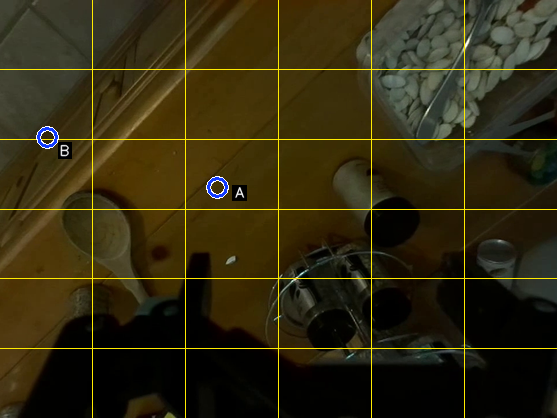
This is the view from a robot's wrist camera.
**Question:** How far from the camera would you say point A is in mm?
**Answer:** 402

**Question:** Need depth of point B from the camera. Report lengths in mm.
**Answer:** 1071

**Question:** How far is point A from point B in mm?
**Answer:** 879

